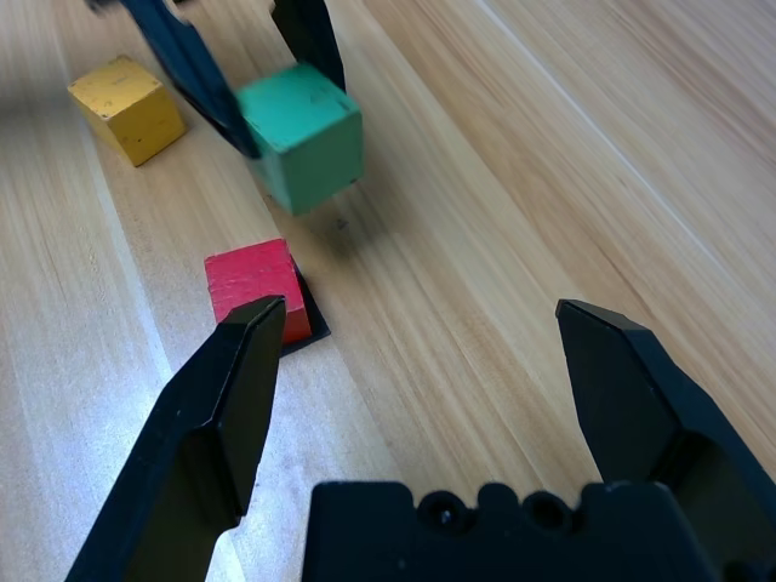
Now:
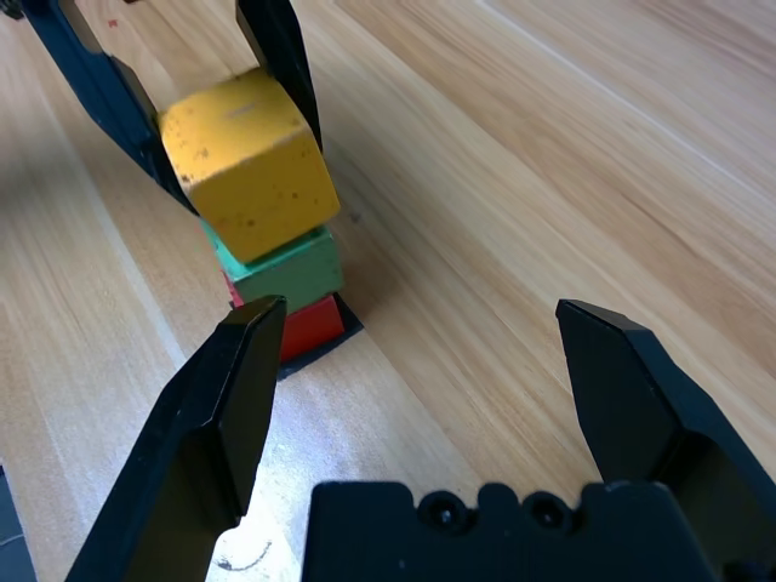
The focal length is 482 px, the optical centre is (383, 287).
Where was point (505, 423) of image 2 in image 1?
[443, 447]
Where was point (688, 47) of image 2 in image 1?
[690, 111]
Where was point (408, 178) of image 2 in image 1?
[399, 195]
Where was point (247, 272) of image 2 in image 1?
moved
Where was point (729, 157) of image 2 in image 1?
[704, 227]
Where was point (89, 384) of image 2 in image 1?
[61, 344]
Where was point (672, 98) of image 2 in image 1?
[664, 160]
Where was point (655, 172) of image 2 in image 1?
[632, 230]
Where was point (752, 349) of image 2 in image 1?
hidden
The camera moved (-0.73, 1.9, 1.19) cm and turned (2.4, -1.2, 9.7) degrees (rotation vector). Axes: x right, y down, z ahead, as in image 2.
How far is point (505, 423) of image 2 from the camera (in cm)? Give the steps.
Same point in image 1: (443, 447)
Lens distortion: small
Corrected for the turn = (443, 447) rotated by (-2.4, 1.2, -9.7) degrees = (483, 457)
Shift in y = 457 - 423 = 34 px
Pixels from centre = 457 - 287 = 170 px
Depth = (focal length · move down - pixels from centre · move ahead) / shift = (482 · 1.9 - 170 · 1.19) / 34 = (915.8 - 202.3) / 34 = 713.5 / 34 = 21.0 cm
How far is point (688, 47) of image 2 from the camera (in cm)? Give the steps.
Same point in image 1: (690, 111)
Lens distortion: small
Corrected for the turn = (690, 111) rotated by (-2.4, 1.2, -9.7) degrees = (667, 82)
Shift in y = 82 - 47 = 35 px
Pixels from centre = 82 - 287 = -205 px
Depth = (focal length · move down - pixels from centre · move ahead) / shift = (482 · 1.9 - (-205) · 1.19) / 35 = (915.8 - (-243.95)) / 35 = 1159.75 / 35 = 33.1 cm
